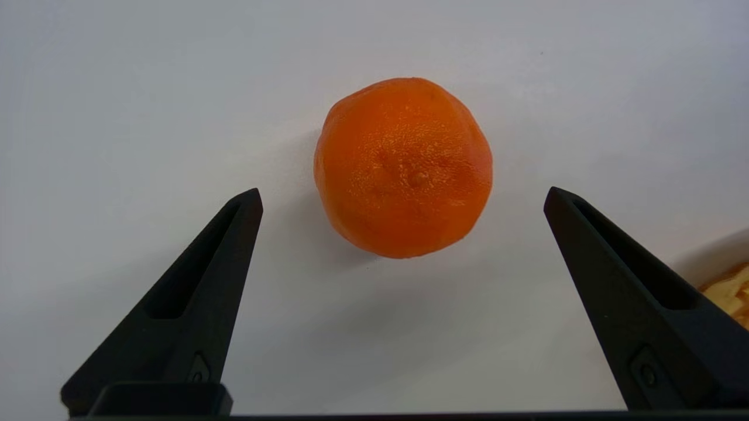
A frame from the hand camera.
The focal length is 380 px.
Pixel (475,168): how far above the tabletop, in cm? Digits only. 6.7
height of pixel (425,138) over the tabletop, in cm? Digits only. 7.2
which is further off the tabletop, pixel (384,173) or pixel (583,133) pixel (384,173)
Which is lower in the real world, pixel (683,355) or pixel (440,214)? pixel (440,214)
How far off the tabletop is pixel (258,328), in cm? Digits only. 0.0
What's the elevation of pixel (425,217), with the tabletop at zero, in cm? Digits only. 6.8
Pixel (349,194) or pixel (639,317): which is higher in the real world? pixel (639,317)
